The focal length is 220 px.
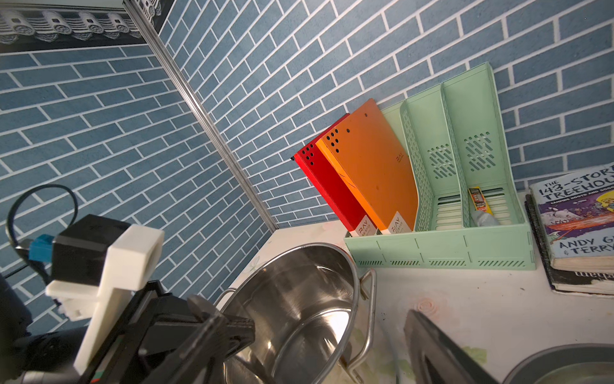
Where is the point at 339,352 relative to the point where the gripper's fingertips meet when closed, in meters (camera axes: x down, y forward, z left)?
(0.090, 0.117, -0.028)

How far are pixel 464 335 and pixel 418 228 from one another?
0.613 ft

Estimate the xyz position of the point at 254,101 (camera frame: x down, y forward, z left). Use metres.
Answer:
(-0.322, 0.761, 0.196)

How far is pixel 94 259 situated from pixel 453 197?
0.667m

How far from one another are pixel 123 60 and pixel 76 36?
108mm

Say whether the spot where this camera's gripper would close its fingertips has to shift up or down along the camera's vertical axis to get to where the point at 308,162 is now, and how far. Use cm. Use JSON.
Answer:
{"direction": "up", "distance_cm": 12.3}

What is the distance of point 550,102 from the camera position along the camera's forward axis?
1.369 ft

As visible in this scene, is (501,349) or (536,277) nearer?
(501,349)

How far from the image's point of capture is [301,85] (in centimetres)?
64.9

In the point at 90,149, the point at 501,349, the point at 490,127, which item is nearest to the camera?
the point at 501,349

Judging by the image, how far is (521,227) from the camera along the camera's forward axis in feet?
1.070

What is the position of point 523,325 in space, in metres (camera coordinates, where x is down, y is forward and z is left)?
(0.167, 0.305, -0.302)

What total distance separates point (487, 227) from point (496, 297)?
0.349ft

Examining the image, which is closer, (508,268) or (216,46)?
(508,268)

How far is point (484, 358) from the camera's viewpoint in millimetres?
297

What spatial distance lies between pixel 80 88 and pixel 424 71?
95.4 centimetres

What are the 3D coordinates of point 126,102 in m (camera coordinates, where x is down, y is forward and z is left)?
(-0.299, 0.715, 0.611)

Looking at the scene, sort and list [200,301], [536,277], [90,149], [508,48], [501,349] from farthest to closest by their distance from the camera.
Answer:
[90,149] > [508,48] > [536,277] > [501,349] > [200,301]

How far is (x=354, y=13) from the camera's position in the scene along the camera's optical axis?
1.633 ft

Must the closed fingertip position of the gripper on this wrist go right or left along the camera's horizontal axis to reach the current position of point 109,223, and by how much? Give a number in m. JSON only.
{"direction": "left", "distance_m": 0.142}

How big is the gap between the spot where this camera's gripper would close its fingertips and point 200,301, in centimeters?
13.2

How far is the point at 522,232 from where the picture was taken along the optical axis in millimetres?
330

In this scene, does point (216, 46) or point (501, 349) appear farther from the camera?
point (216, 46)

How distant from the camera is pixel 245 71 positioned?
2.330 feet

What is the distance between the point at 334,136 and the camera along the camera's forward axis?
0.413 m

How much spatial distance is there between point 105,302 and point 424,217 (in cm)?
53.1

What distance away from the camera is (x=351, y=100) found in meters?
0.606
